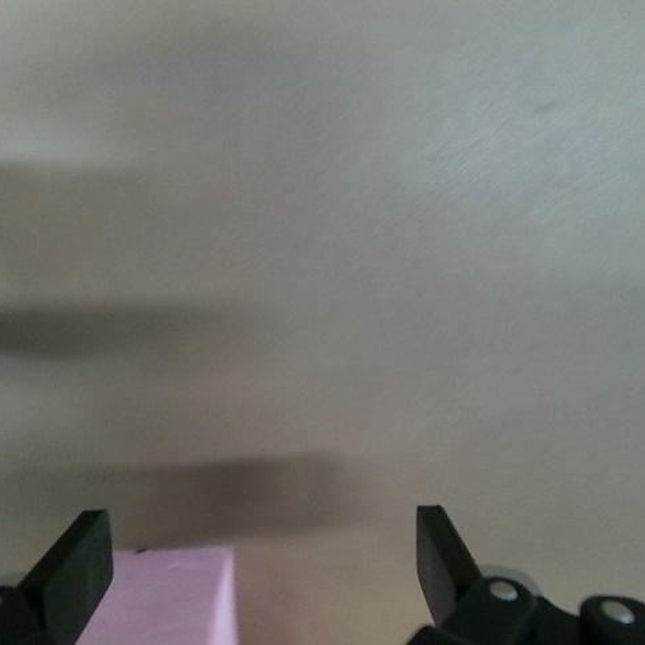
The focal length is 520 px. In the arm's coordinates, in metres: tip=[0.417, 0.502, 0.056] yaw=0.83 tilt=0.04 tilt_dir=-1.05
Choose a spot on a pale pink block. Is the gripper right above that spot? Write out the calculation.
Pale pink block: pixel (167, 597)
Going straight down, the gripper lands at: (275, 442)
Offset right in the image ~ -0.037 m
Offset up in the image ~ -0.042 m
Image right, in the arm's axes = (cos(yaw), sin(yaw)) = (cos(0.83), sin(0.83)) = (0.675, 0.738)
Image up, in the arm's axes = (-sin(yaw), cos(yaw)) = (-0.738, 0.675)
Move = offset right * image right + offset up * image up = -0.037 * (0.675, 0.738) + (-0.042) * (-0.738, 0.675) = (0.006, -0.056) m
New position = tip + move = (0.417, 0.502) + (0.006, -0.056) = (0.423, 0.446) m
Distance to move = sqrt(0.006**2 + (-0.056)**2) = 0.056 m
Lined up (within 0.02 m)? 0.056 >= 0.02, so no
